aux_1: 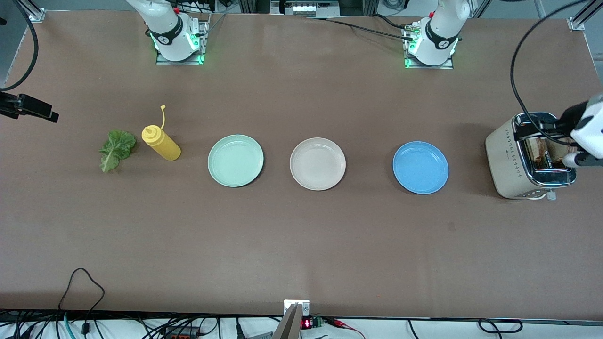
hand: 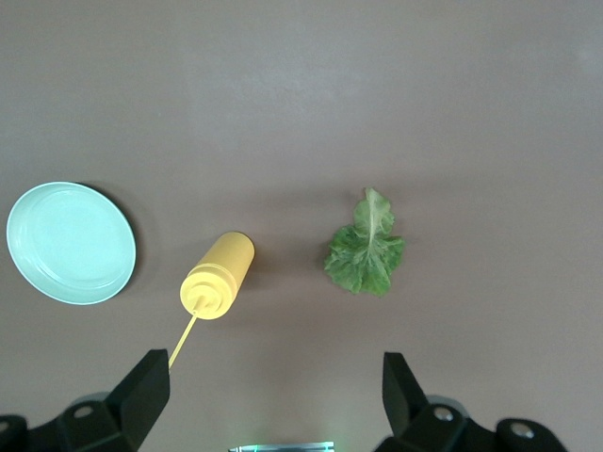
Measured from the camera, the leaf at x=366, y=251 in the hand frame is 0.55 m away.
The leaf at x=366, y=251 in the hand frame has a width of 0.11 m.
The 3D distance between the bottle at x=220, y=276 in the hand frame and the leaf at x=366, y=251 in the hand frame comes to 0.24 m.
